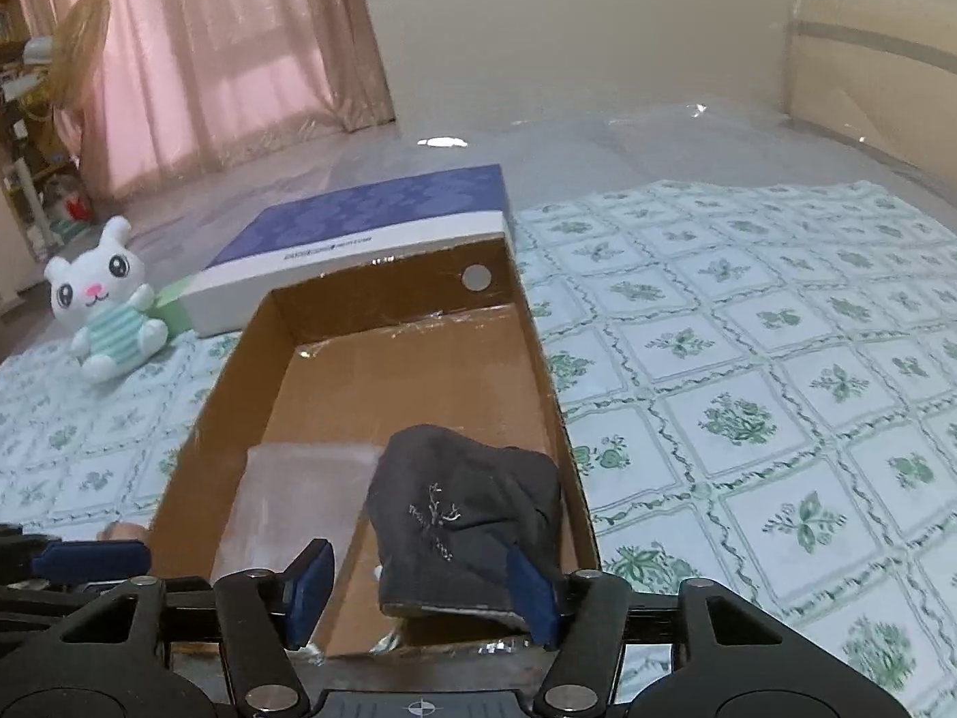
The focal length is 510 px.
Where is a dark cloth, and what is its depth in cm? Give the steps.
Position in the image: (463, 517)
Edge pixels: (366, 511), (560, 550)
Apparent size = √((560 − 366)² + (550 − 511)²) = 198 px
Real size ≈ 9.1 cm
Depth = focal length × real size ÷ apparent size = 510 × 9.1 ÷ 198 = 23.4 cm
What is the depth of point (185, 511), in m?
0.270
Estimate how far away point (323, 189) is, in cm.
92.0
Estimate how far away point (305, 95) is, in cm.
166.4
